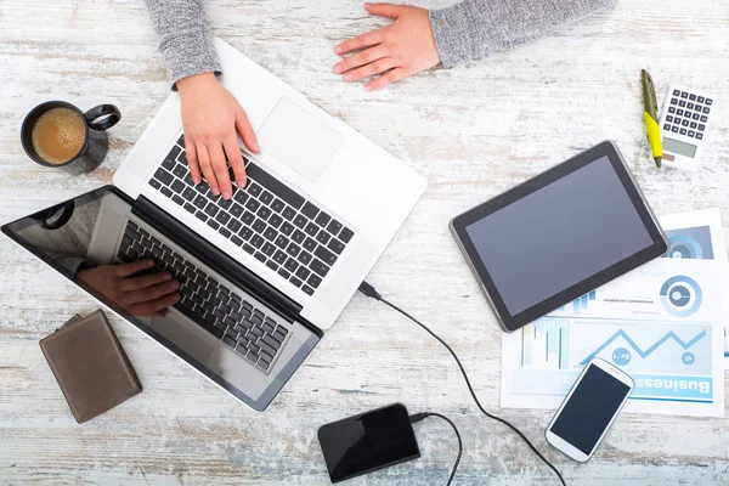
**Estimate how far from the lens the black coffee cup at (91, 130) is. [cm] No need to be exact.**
roughly 124 cm

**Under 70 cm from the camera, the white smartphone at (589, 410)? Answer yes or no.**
no

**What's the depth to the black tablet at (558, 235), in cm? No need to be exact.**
roughly 126 cm

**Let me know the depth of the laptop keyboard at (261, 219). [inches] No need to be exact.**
roughly 49 in

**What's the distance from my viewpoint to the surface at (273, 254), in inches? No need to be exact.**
roughly 49 in

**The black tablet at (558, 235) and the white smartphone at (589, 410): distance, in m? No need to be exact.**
roughly 0.24 m

